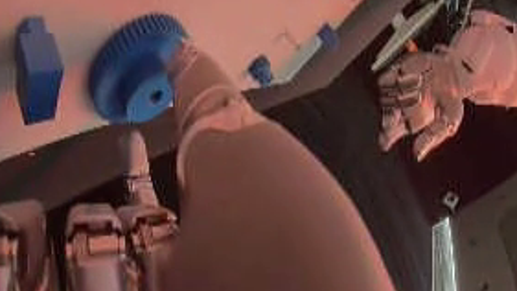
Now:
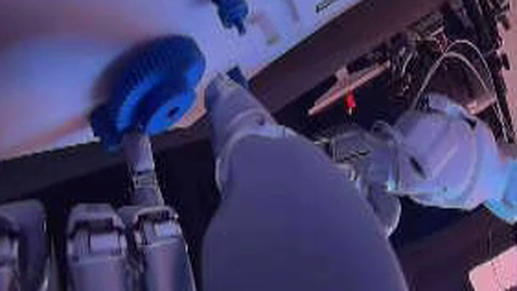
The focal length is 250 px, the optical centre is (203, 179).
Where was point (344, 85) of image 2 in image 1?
[407, 29]
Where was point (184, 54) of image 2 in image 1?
moved
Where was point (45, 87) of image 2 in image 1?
[243, 40]
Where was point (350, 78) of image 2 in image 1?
[409, 22]
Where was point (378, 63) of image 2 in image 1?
[432, 2]
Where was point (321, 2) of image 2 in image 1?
out of view
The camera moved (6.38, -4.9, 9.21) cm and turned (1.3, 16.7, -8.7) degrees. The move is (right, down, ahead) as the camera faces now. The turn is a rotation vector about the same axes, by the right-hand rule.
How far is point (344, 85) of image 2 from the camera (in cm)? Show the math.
Match in image 1: (407, 29)
Lens distortion: too large to triangulate
Depth ≈ 130.9 cm
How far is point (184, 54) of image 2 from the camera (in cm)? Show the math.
Match in image 1: it moved, so can't triangulate
Depth ≈ 12.4 cm
